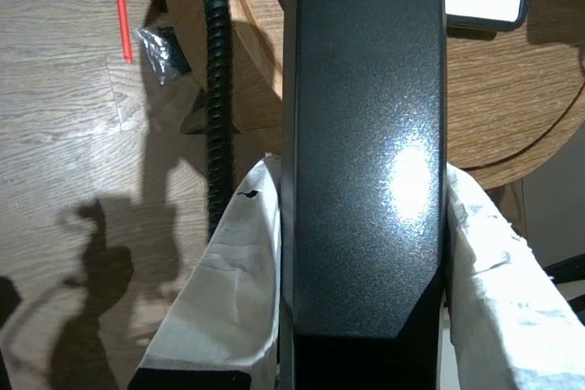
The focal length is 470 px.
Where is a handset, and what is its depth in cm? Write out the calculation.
Pixel: (367, 148)
Edges: (280, 183), (444, 183)
Size in pixels = 444 − 280 = 164 px
Real size ≈ 3.4 cm
Depth = focal length × real size ÷ size in pixels = 470 × 3.4 ÷ 164 = 9.7 cm
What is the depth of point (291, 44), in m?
0.102
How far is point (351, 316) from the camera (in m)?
0.093
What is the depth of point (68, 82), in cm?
78.3
